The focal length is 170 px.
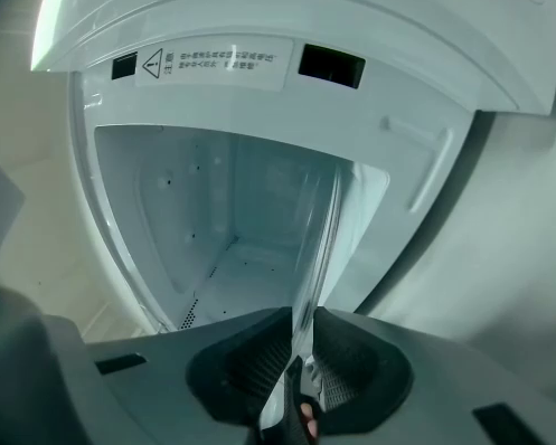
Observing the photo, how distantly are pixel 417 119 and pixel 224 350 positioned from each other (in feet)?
0.385

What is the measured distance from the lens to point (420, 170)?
0.176ft

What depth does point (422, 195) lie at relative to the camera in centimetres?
5.8

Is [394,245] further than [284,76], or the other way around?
[394,245]

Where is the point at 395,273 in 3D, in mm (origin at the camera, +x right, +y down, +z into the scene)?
(81, 36, 98)

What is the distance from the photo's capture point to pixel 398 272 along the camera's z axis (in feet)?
0.312

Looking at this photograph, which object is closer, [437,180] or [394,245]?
[437,180]

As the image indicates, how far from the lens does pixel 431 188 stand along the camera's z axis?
56mm

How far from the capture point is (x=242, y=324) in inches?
3.04

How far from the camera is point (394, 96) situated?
0.043m

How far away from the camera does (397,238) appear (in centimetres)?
7.2

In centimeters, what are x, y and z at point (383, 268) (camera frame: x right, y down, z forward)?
(6.0, 2.7, 8.3)

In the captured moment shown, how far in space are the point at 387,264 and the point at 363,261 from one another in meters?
0.015

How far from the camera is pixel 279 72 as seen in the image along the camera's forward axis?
4.7 cm

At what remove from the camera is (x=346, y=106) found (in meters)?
0.049

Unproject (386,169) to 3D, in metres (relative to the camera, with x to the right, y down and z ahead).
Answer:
(0.043, -0.022, 0.057)

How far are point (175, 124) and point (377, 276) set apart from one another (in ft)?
0.461

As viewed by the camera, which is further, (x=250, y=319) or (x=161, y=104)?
(x=250, y=319)

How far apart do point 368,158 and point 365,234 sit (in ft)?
0.120

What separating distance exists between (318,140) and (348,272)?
7.2cm
